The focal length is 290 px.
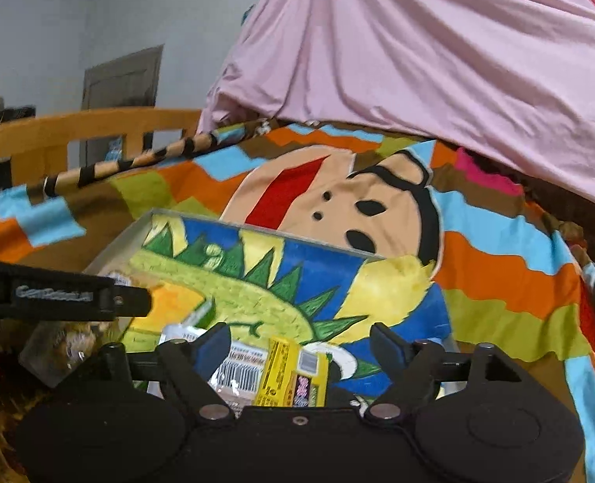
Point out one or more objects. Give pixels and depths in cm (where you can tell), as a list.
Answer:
- clear barcoded pack (238, 371)
- yellow box (293, 371): 21.1 cm

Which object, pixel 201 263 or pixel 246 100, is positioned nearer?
pixel 201 263

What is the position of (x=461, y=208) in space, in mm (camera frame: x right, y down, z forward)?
(252, -53, 398)

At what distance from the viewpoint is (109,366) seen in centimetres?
7.1

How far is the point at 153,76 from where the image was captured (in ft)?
3.87

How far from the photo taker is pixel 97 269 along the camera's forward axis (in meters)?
0.25

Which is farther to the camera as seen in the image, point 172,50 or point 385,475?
point 172,50

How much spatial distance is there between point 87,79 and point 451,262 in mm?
2315

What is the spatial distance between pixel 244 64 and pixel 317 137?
1.182 ft

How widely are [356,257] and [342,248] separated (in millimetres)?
21

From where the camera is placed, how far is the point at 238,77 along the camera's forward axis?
2.216ft

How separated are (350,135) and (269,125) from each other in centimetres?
25.9

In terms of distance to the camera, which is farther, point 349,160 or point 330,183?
point 349,160

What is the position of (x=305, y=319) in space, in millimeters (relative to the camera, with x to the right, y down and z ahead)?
(8, 78, 285)

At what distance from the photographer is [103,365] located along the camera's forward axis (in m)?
0.07

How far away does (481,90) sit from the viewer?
1.522ft

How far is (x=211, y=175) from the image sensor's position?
0.45 meters

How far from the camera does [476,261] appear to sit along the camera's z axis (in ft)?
1.12
